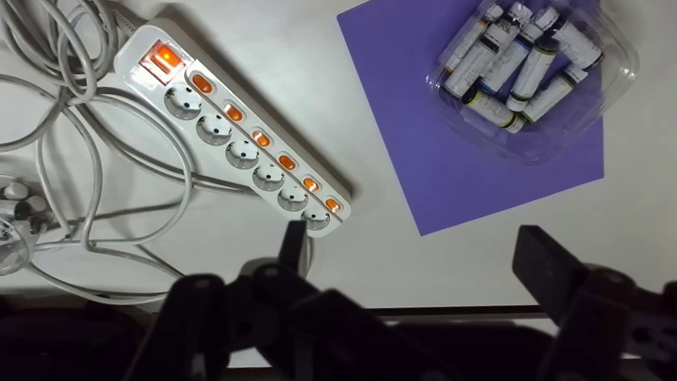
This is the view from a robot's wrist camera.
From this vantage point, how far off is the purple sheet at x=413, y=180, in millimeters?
528 millimeters
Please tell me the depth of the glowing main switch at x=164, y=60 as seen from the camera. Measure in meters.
0.395 meters
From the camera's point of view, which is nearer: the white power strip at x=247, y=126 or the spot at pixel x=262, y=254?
The white power strip at x=247, y=126
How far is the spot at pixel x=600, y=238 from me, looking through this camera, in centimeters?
60.2 centimeters
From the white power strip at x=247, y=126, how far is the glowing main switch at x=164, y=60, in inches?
4.1 inches
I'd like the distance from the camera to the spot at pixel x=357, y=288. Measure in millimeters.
648 millimeters
